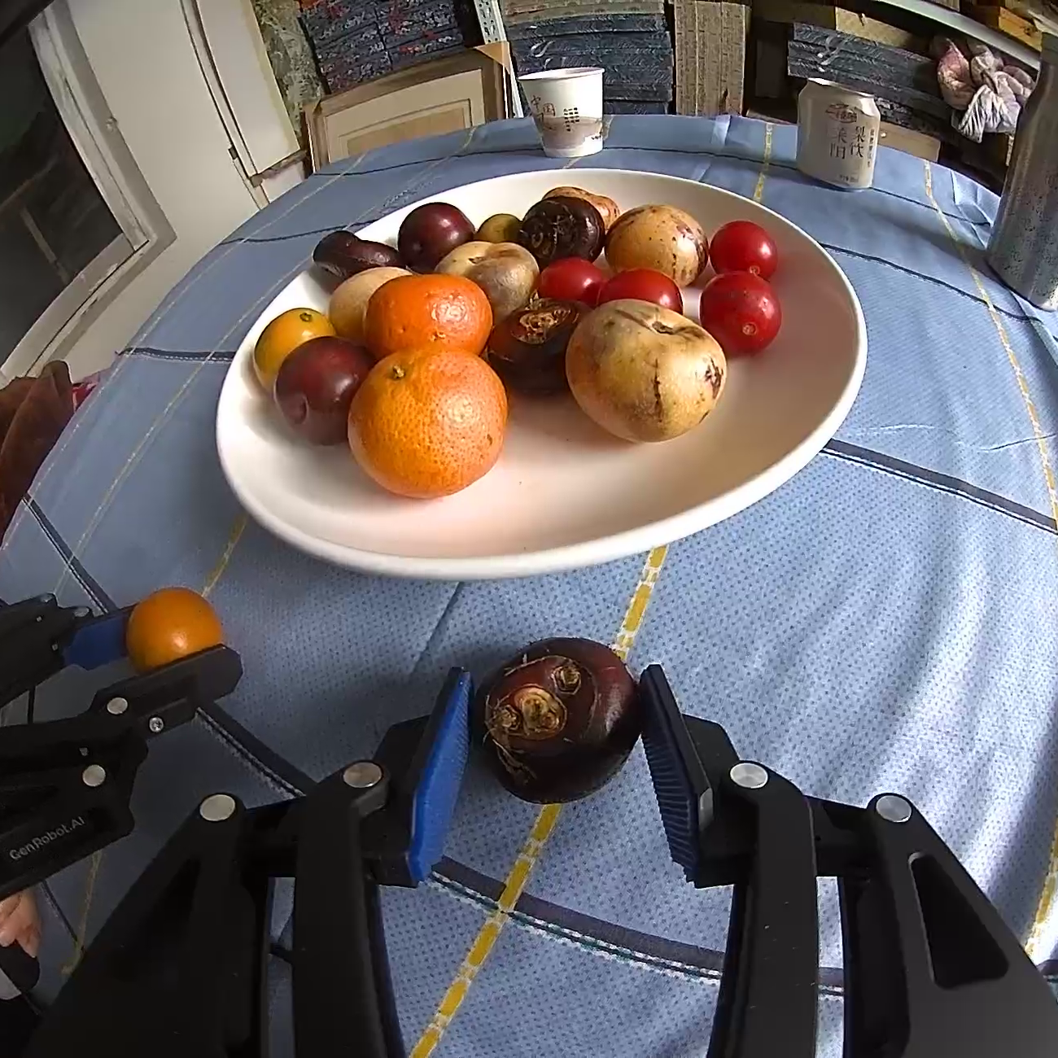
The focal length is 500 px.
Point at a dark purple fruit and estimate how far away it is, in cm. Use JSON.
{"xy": [557, 718], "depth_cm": 10.5}
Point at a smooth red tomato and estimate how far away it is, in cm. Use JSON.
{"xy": [643, 284], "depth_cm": 15.7}
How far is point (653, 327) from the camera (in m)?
0.128
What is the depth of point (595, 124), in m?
0.309
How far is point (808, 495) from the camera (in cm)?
14.7
